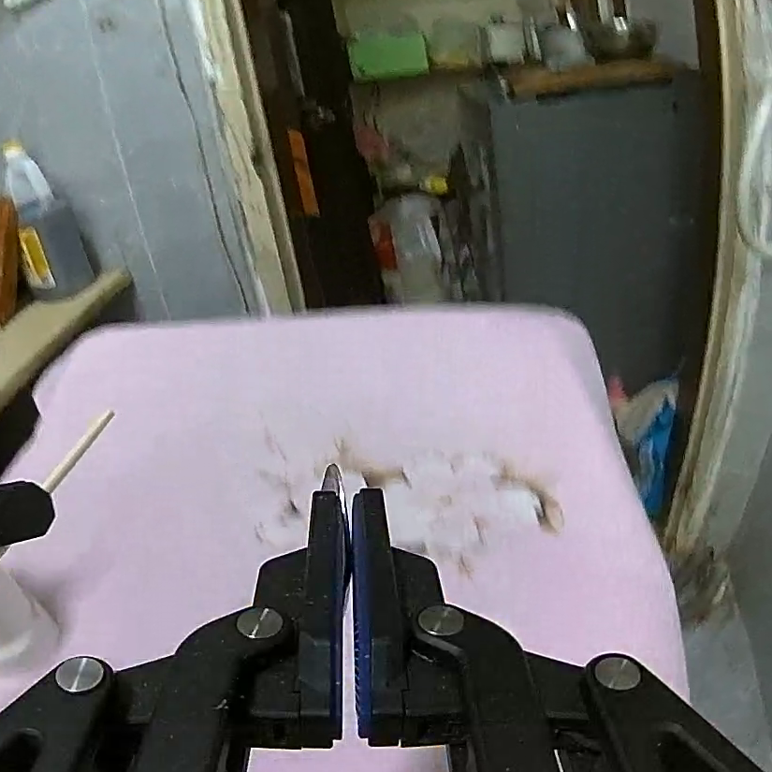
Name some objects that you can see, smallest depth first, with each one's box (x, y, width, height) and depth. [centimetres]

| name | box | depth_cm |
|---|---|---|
| gray refrigerator | [447, 69, 267, 323] | 103.6 |
| white plastic container | [483, 16, 44, 50] | 160.0 |
| green plastic box | [348, 33, 82, 47] | 165.3 |

